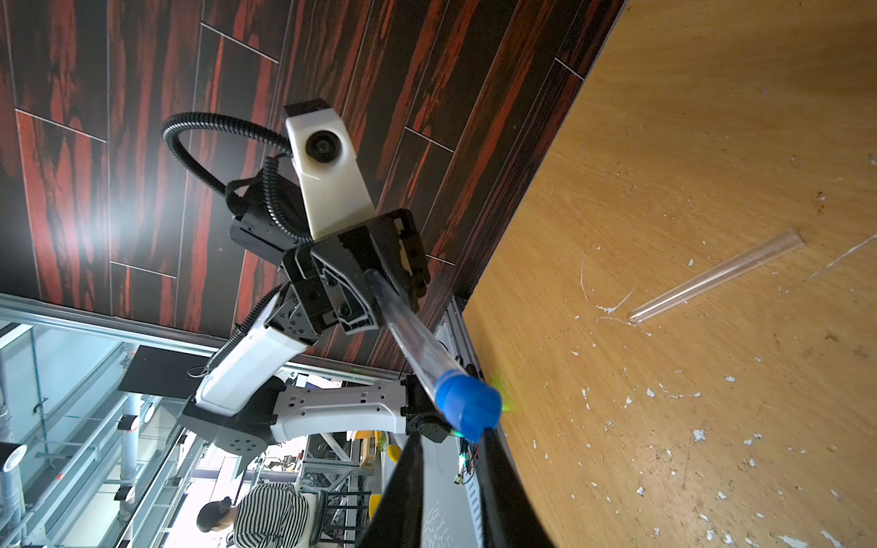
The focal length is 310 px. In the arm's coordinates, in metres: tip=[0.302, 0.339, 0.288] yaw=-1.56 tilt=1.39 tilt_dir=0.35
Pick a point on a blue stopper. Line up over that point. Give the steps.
Blue stopper: pixel (468, 408)
Spot straight below the gripper: (834, 510)
Offset right in the image ~ 0.005 m, after correcting for the viewing angle (in raw pixels, the point is left of the landing spot)
Offset up in the image ~ 0.011 m
Image right, in the arm's axes = (cos(yaw), sin(yaw)) = (cos(-1.56), sin(-1.56)) = (0.011, -1.000)
Image up, in the arm's axes = (-sin(yaw), cos(yaw)) = (1.000, 0.011)
Move = offset right * image right + offset up * image up = 0.005 * (0.011, -1.000) + 0.011 * (1.000, 0.011) = (0.011, -0.005) m
Goal = tip + move = (0.302, 0.339) + (0.011, -0.005) = (0.313, 0.334) m
Distance to move = sqrt(0.011**2 + (-0.005)**2) = 0.012 m
Already lined up (within 0.02 m)? 0.012 < 0.02, so yes
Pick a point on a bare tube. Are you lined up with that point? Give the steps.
Bare tube: pixel (716, 277)
Spot straight below the gripper: (834, 510)
Offset right in the image ~ 0.021 m, after correcting for the viewing angle (in raw pixels, the point is left of the landing spot)
Offset up in the image ~ 0.164 m
Image right, in the arm's axes = (cos(yaw), sin(yaw)) = (cos(-1.56), sin(-1.56)) = (0.011, -1.000)
Image up, in the arm's axes = (-sin(yaw), cos(yaw)) = (1.000, 0.011)
Move = offset right * image right + offset up * image up = 0.021 * (0.011, -1.000) + 0.164 * (1.000, 0.011) = (0.164, -0.019) m
Goal = tip + move = (0.302, 0.339) + (0.164, -0.019) = (0.466, 0.320) m
Distance to move = sqrt(0.164**2 + (-0.019)**2) = 0.165 m
Lined up (within 0.02 m)? 0.165 >= 0.02, so no
